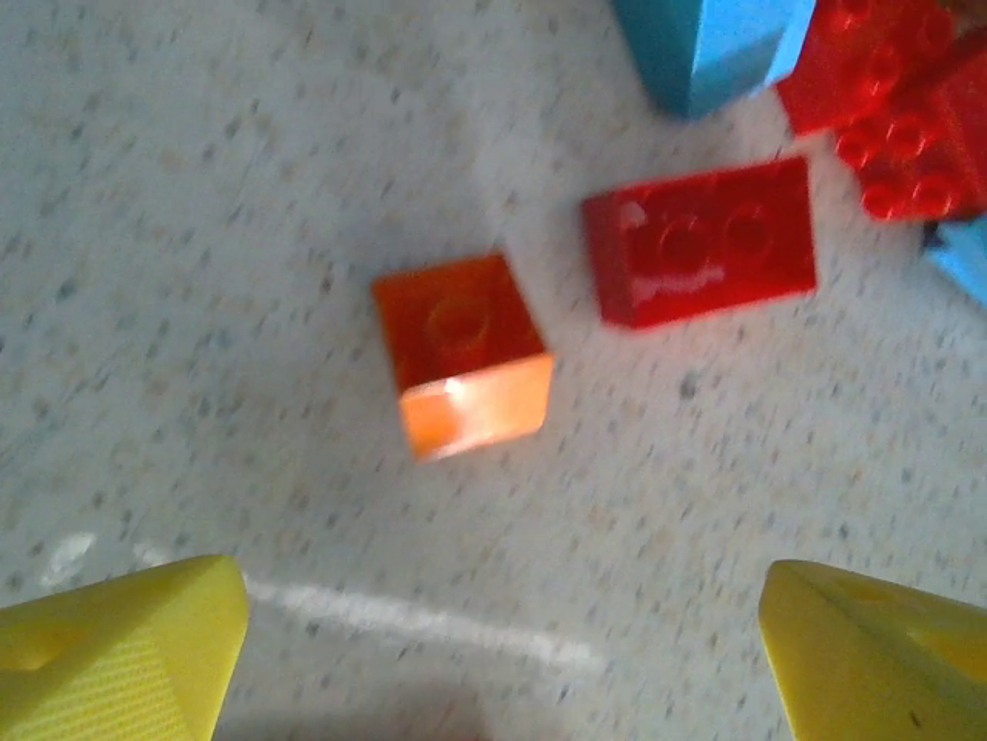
Figure out the distance from the fingertips to the orange lego seen at (460, 351). In inches, please. Round it.
about 2 inches
